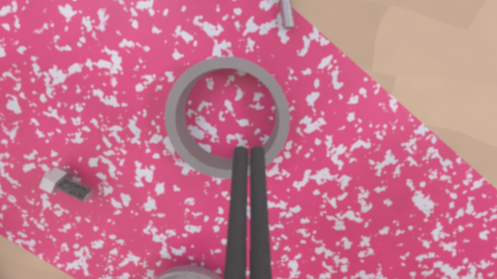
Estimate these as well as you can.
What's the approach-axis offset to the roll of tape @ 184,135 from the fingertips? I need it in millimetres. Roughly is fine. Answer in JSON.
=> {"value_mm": 65}
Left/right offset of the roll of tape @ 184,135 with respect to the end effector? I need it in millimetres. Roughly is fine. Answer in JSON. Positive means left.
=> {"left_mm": 51}
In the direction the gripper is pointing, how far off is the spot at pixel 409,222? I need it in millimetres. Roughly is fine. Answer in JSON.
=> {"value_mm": 35}
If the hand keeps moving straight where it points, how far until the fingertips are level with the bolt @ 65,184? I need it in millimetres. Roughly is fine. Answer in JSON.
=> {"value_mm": 45}
